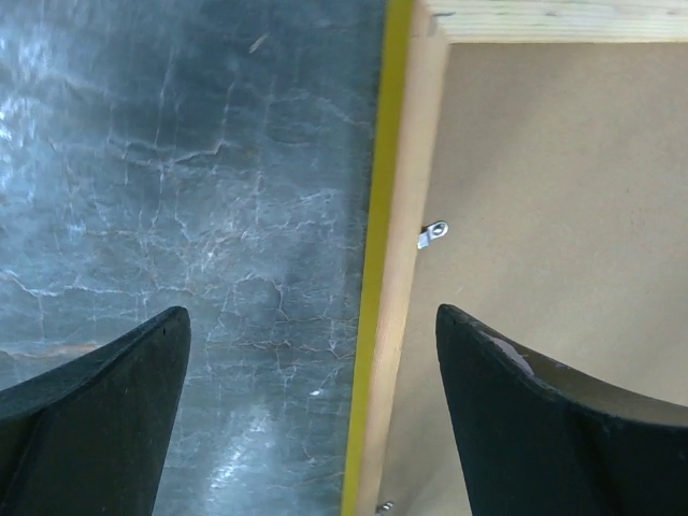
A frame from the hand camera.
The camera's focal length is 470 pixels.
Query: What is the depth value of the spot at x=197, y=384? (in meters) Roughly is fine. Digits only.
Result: 0.22
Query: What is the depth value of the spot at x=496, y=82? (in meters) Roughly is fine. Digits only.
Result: 0.19
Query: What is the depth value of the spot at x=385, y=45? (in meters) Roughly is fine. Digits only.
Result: 0.17
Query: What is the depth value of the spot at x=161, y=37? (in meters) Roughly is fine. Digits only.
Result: 0.14
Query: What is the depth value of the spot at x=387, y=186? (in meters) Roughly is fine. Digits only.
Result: 0.18
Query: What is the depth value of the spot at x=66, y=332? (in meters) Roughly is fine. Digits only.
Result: 0.18
